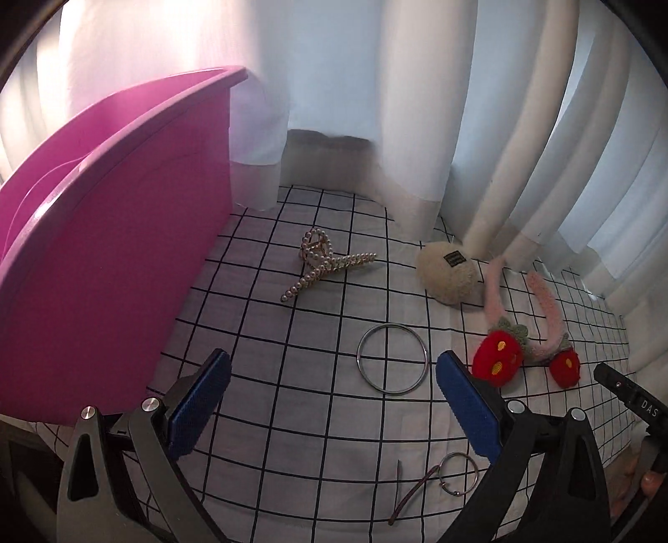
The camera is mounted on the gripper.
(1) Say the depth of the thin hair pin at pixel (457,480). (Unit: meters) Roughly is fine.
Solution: about 0.16 meters
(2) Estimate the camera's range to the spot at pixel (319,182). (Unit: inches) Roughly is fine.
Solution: about 14 inches
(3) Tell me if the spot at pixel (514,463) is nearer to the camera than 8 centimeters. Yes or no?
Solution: yes
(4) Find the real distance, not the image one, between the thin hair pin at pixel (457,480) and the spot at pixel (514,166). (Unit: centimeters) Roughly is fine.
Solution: about 32 centimeters
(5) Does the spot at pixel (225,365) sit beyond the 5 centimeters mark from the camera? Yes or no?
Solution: yes
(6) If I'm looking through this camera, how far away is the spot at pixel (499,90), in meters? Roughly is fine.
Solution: about 0.18 meters
